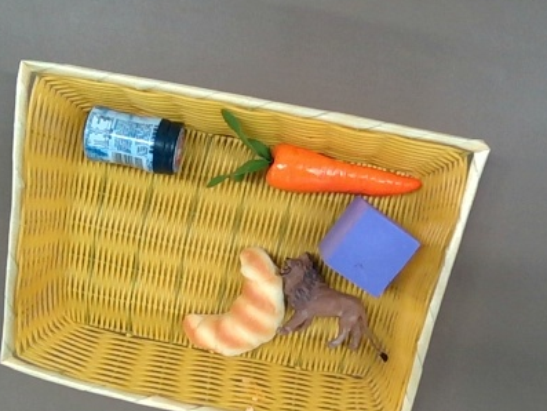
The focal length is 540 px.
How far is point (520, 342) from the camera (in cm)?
54.4
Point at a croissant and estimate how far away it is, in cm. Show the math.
Position in the image: (254, 317)
Edge pixels: (210, 349), (277, 270)
Size in the image = √((277 - 210)² + (349 - 270)²) = 104 px
Actual size ≈ 10.2 cm
Depth = focal length × actual size / size in the image = 540 × 10.2 / 104 = 53.0 cm
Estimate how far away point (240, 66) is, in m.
0.486
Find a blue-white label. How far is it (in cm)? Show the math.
Position in the image: (121, 138)
Edge pixels: (85, 132), (153, 144)
Size in the image = √((153 - 85)² + (144 - 132)²) = 69 px
Actual size ≈ 5.8 cm
Depth = focal length × actual size / size in the image = 540 × 5.8 / 69 = 45.4 cm
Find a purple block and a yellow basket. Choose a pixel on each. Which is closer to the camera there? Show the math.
Purple block: at (364, 247), depth ≈ 45.9 cm
Yellow basket: at (119, 248), depth ≈ 52.7 cm
Depths: 45.9 < 52.7
Answer: purple block
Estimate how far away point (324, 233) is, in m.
0.518
